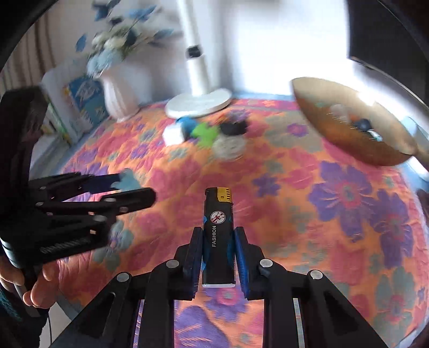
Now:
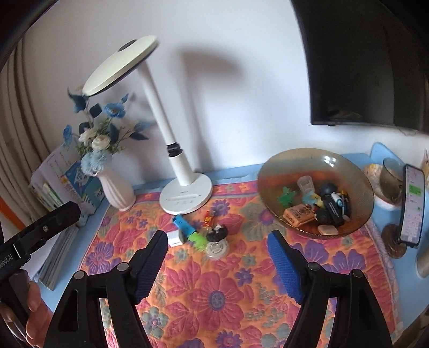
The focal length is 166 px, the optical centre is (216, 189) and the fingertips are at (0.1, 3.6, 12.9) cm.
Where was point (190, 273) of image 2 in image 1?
[184, 175]
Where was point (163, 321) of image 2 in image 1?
[125, 242]
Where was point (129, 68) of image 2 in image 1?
out of view
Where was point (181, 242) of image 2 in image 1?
[181, 139]
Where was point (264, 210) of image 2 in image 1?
[293, 124]
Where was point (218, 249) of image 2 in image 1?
[231, 145]
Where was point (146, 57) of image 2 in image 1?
out of view
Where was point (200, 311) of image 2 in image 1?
[187, 230]
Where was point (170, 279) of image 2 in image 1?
[153, 181]
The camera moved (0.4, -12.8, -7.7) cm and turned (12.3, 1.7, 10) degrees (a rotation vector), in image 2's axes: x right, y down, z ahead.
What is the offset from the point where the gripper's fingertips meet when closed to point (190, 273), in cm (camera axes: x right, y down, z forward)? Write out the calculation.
In image 1: (184, 175)
Lens distortion: too large to triangulate
Estimated depth ≈ 28.4 cm
Right of the camera ≈ -5.0 cm
Down from the camera ≈ 16.1 cm
Offset = (right, down, depth) - fingertips = (-5.0, 16.1, 28.4) - (0.1, 3.6, 12.9) = (-5.1, 12.5, 15.5) cm
Between the fingers? no
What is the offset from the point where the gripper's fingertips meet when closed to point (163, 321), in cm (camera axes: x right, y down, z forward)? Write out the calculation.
In image 1: (125, 242)
Lens distortion: too large to triangulate
Estimated depth ≈ 21.2 cm
Right of the camera ≈ -9.4 cm
Down from the camera ≈ 23.6 cm
Offset = (right, down, depth) - fingertips = (-9.4, 23.6, 21.2) - (0.1, 3.6, 12.9) = (-9.5, 20.0, 8.3) cm
Between the fingers? no
